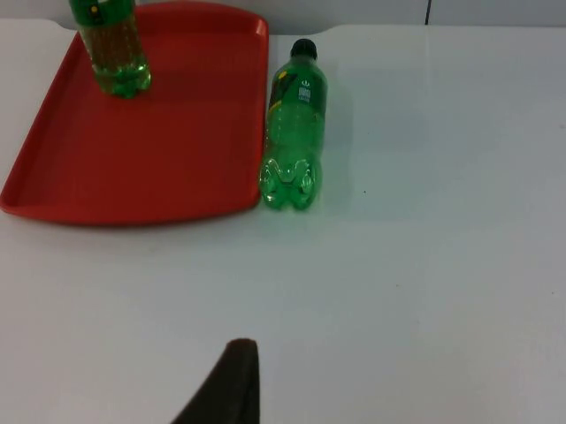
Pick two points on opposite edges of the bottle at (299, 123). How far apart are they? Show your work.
Actual size ≈ 5.7 cm
Opposite edges: (266, 122), (323, 125)
Size in pixels = √((323 - 266)² + (125 - 122)²) = 57 px
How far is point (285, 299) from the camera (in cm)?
45.3
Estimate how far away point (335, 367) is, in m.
0.411
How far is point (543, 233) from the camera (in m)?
0.483
